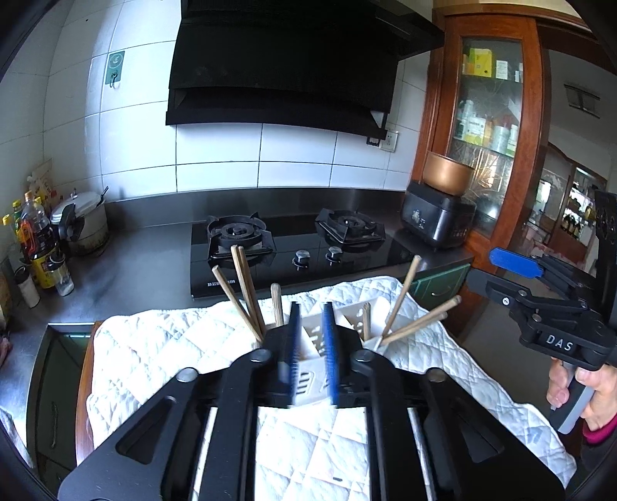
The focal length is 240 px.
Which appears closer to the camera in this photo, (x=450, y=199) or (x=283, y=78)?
(x=283, y=78)

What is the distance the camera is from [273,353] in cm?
8.5

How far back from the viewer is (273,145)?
868mm

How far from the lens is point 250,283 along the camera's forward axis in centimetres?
23.8

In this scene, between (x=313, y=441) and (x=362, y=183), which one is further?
(x=362, y=183)

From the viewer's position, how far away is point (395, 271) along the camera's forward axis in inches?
28.50

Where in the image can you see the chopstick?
(276, 305)

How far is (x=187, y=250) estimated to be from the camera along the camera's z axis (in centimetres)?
66.8

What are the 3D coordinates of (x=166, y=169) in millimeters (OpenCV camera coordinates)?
(-542, -299, 734)

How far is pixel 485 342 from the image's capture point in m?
1.345

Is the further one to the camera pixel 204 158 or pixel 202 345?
pixel 204 158

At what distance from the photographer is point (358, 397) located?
2.65 inches

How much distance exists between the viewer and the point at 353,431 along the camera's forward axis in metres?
0.271

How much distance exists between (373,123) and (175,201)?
2.884 ft

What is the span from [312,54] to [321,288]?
799mm

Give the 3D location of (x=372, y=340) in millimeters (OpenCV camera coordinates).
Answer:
(74, 111, 268)

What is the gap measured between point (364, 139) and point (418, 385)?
3.661 feet

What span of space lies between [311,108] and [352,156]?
0.325 meters
